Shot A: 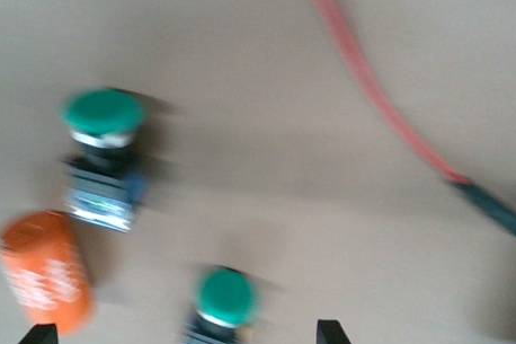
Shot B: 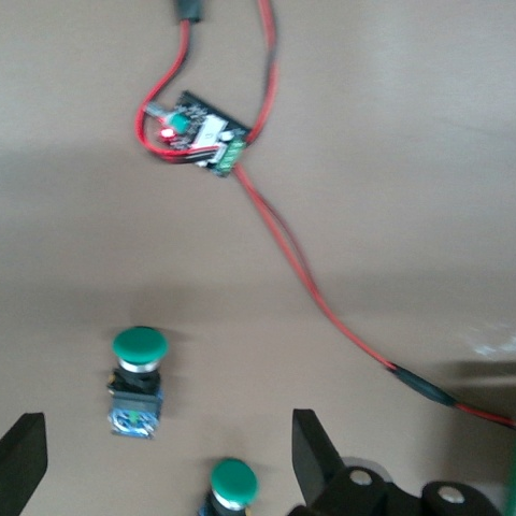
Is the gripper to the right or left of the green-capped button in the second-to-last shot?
right

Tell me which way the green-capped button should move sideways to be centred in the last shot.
right

